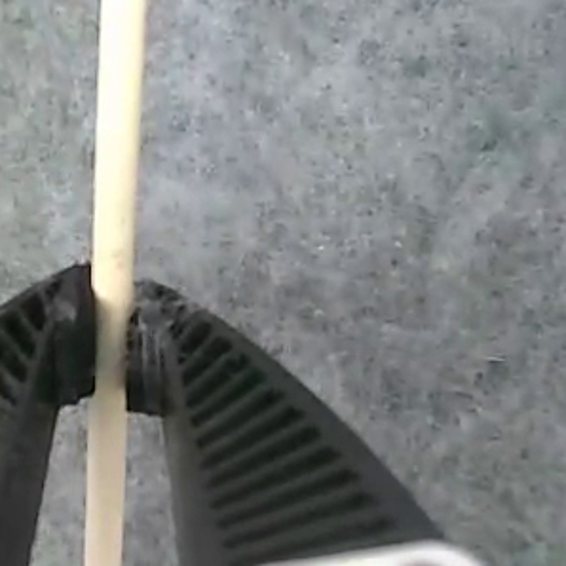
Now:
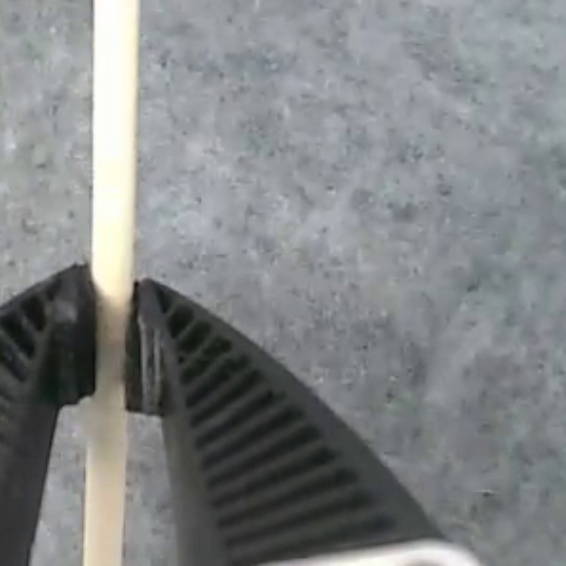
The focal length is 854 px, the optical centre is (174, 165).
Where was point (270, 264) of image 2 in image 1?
[269, 126]
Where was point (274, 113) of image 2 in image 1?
out of view
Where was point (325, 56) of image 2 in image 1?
out of view
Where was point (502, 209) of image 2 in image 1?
[524, 62]
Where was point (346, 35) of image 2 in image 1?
out of view
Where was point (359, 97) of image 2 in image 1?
out of view
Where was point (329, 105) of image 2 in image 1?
out of view
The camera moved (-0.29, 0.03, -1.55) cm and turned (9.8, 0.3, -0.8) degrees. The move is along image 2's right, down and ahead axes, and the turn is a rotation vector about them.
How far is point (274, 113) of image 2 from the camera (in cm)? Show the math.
Same point in image 1: out of view, so can't triangulate
Estimated depth ≈ 20.0 cm
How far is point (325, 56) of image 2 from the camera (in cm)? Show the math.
Same point in image 1: out of view, so can't triangulate
Estimated depth ≈ 20.7 cm
